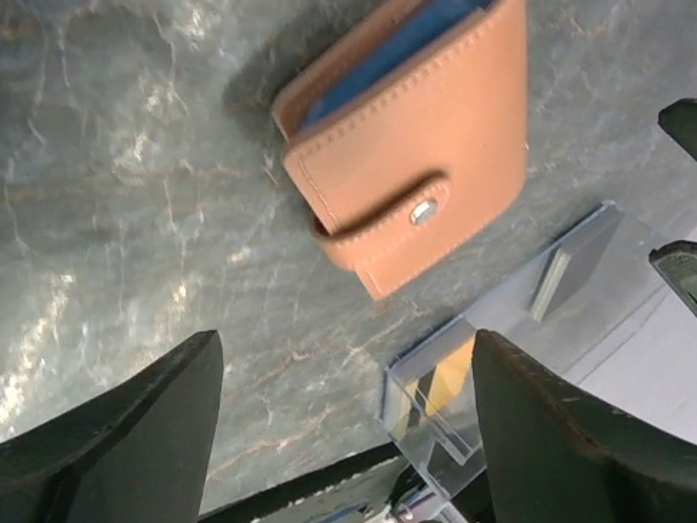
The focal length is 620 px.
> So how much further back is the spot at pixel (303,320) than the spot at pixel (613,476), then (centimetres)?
Depth difference is 16.6 cm.
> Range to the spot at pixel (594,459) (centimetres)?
Around 7.3 cm.
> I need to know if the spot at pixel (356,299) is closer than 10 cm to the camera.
No.
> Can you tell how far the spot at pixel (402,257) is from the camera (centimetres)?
20.6 cm.
